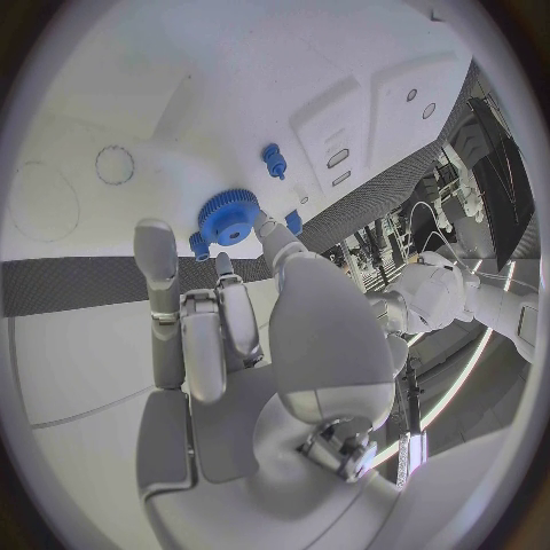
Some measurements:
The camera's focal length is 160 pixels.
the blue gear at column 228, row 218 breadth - 5.7 cm
